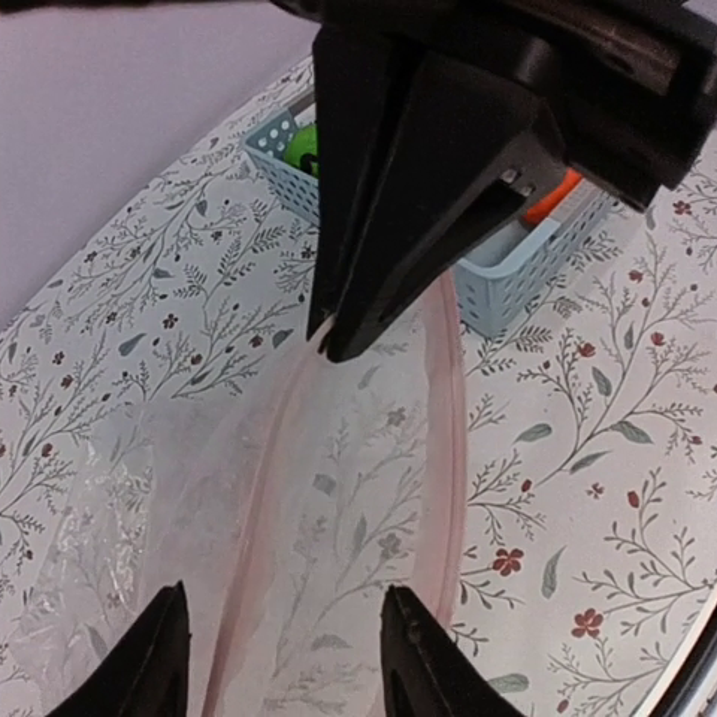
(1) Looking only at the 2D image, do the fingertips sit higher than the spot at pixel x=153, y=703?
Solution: Yes.
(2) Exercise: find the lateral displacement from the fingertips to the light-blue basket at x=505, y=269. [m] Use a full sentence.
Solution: The lateral shift required before the jaws line up with the light-blue basket at x=505, y=269 is 0.126 m right.
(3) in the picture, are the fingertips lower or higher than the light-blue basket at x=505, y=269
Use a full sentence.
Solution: The fingertips are lower in the picture.
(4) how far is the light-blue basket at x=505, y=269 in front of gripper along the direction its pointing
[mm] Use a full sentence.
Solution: The fingertips would draw even with the light-blue basket at x=505, y=269 after a forward move of 203 mm.
